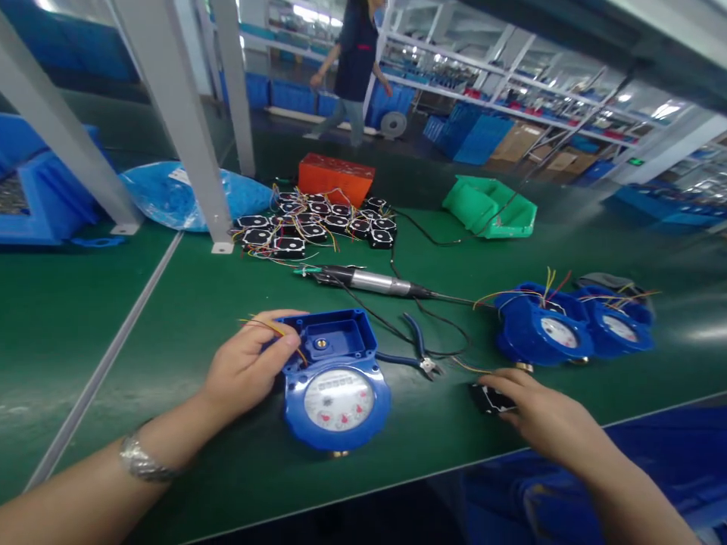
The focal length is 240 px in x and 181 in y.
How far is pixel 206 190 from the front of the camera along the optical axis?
0.320 metres

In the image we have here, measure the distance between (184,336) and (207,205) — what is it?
238 millimetres

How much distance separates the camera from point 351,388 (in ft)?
0.689

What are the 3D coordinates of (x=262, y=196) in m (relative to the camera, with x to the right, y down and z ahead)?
(-0.202, -0.202, 0.487)

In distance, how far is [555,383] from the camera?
1.161 ft

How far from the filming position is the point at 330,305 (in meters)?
0.378

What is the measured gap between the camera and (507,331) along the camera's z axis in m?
0.349

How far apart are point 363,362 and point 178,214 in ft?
1.383

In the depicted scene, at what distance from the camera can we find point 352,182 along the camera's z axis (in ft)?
1.760

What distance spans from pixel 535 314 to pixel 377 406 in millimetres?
267

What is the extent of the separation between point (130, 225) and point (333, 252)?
33.4cm

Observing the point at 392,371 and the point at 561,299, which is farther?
the point at 561,299

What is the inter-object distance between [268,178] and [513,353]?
541.0 cm

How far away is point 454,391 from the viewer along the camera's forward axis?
310 mm

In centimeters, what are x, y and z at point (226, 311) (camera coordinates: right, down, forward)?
(-18.8, 7.1, 33.5)

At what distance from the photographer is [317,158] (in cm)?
55.0

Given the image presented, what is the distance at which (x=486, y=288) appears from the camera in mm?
468

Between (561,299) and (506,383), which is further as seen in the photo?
(561,299)

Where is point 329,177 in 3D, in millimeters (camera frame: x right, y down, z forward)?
(-75, -281, 536)

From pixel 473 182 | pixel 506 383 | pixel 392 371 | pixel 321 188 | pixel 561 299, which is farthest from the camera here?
pixel 473 182

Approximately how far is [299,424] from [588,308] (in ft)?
1.440

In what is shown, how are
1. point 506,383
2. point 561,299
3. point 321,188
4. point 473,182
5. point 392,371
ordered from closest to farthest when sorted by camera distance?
point 506,383, point 392,371, point 561,299, point 321,188, point 473,182

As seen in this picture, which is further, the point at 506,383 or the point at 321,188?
the point at 321,188
